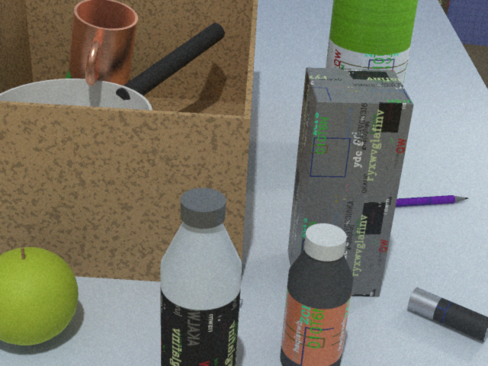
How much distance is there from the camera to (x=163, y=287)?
53.0 cm

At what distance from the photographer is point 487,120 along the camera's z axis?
3.433 feet

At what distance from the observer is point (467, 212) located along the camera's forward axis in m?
0.842

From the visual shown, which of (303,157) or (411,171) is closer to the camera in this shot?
(303,157)

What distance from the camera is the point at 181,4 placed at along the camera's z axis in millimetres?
982

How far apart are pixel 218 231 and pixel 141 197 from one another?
16.9 cm

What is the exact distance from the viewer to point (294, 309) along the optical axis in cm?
58.6

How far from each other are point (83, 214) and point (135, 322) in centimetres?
10.3

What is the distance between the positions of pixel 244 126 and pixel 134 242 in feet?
0.499

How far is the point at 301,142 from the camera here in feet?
2.234

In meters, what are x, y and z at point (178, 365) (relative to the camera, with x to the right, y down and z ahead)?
(-0.046, 0.129, 0.550)

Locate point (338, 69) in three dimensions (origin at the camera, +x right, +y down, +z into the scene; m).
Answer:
(0.080, -0.097, 0.661)

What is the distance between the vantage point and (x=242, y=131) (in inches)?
24.77

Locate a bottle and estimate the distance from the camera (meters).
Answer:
(317, 300), 0.570 meters

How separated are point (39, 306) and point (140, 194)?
0.130 meters

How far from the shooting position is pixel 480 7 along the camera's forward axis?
3631 millimetres

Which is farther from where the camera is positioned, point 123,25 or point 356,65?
point 123,25

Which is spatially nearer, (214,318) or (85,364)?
(214,318)
